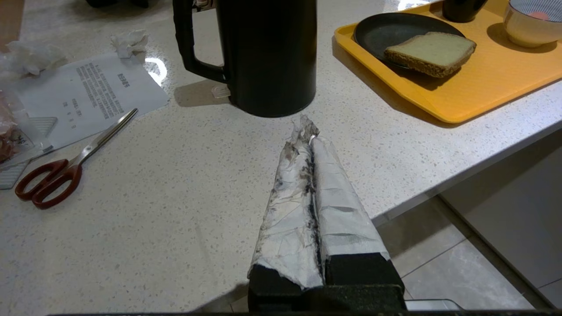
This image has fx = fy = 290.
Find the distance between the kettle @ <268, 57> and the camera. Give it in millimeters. 350 millimeters
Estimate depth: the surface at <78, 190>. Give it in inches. 13 inches
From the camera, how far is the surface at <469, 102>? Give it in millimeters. 426 millimeters
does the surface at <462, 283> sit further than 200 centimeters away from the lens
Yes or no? No
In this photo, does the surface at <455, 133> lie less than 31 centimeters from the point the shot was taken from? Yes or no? No
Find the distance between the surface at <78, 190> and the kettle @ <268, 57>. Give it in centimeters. 28 centimeters
